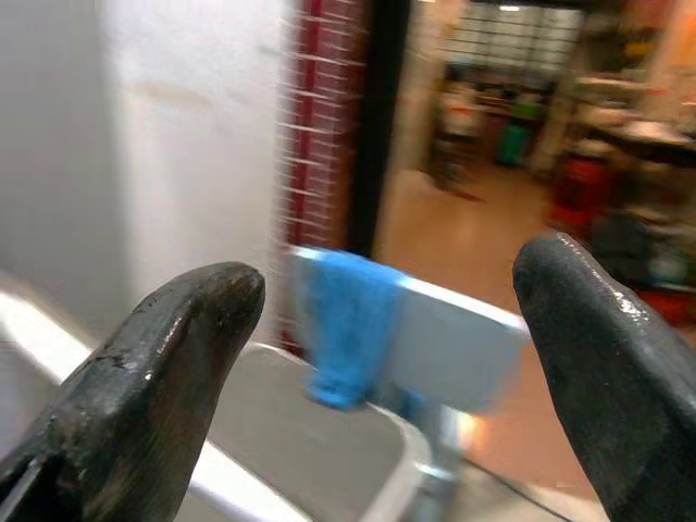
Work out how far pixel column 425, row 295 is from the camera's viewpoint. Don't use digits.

sixty-two centimetres

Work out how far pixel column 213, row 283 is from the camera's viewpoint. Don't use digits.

eight centimetres

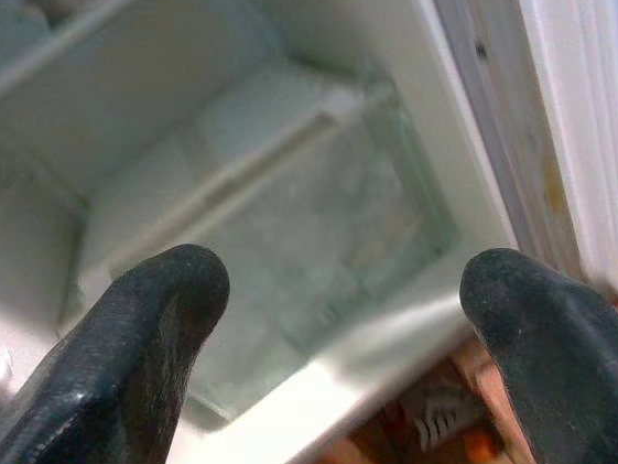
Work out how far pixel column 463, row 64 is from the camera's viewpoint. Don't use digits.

thirty-two centimetres

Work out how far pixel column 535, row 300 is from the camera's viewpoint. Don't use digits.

seven centimetres

